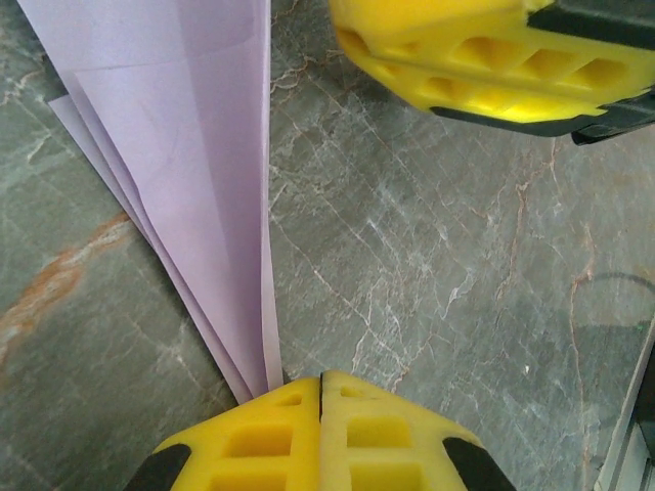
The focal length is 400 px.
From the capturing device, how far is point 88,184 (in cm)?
7.6

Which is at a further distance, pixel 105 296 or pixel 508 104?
pixel 508 104

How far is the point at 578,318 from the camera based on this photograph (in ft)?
0.685

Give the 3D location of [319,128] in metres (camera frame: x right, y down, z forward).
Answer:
(-0.001, -0.034, 0.115)

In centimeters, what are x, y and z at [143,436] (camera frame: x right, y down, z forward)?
(-3.4, 3.6, 7.5)

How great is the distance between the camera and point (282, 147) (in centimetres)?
10.6

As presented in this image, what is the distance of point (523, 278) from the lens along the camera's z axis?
177 millimetres

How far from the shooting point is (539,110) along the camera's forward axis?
3.83 inches

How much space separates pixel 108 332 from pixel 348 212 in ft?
0.226

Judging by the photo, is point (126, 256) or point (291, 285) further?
point (291, 285)

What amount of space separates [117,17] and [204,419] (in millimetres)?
85

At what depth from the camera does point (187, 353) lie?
0.270ft

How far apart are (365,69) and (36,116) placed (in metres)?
0.066

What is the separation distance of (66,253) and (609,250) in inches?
11.63

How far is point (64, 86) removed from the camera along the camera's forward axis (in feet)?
0.248

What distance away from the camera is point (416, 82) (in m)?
0.092

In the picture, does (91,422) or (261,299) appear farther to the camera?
(261,299)
